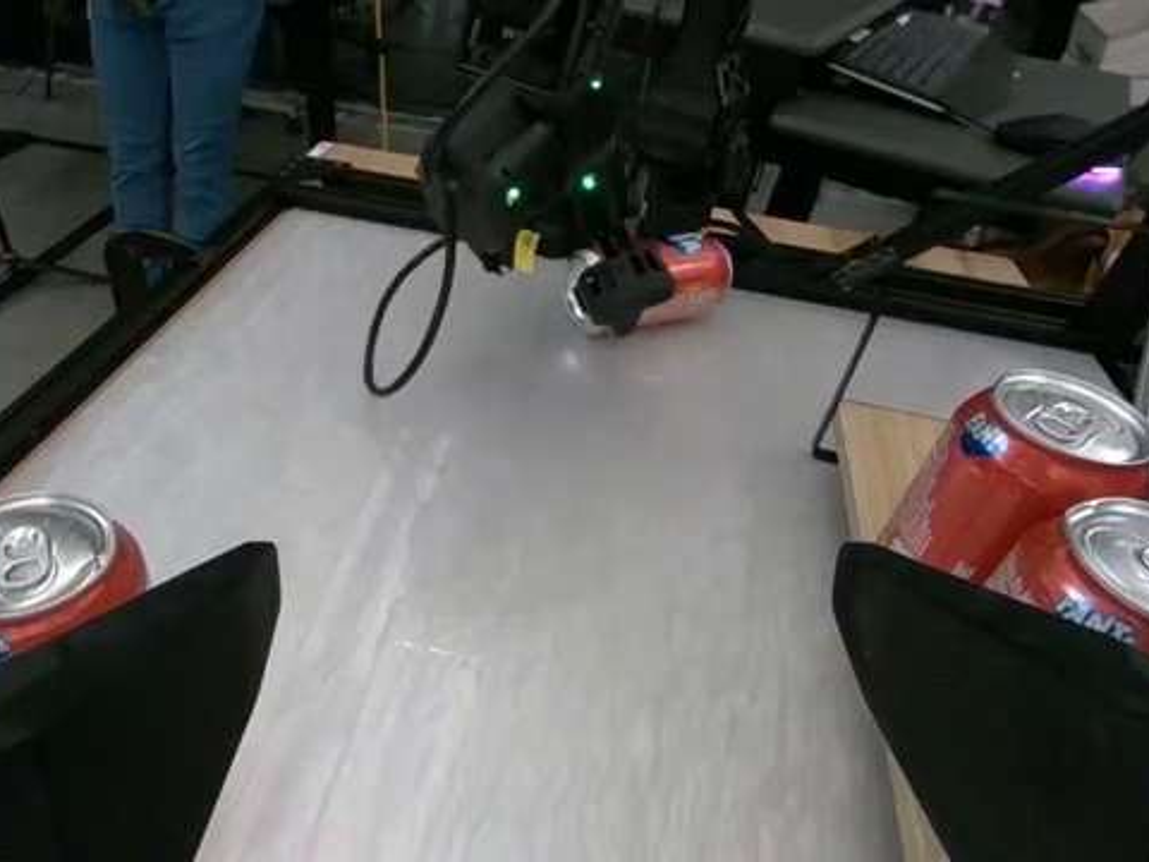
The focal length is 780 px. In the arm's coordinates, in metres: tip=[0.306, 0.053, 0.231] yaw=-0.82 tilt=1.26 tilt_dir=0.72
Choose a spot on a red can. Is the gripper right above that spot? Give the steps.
Red can: pixel (1119, 566)
Going straight down, the gripper lands: below the picture
Error right in the picture ≈ 0.181 m
Error up in the picture ≈ 0.076 m
Picture right, in the arm's axes = (cos(yaw), sin(yaw)) = (cos(-0.82), sin(-0.82)) = (0.682, -0.731)
Picture up, in the arm's axes = (-sin(yaw), cos(yaw)) = (0.731, 0.682)
Move = error right × picture right + error up × picture up = 0.181 × (0.682, -0.731) + 0.076 × (0.731, 0.682) = (0.179, -0.080) m
New position = tip + move = (0.306, 0.053) + (0.179, -0.080) = (0.485, -0.027) m
Distance to move = √(0.179² + (-0.080)²) = 0.196 m
Lined up (within 0.02 m)? 0.196 ≥ 0.02, so no
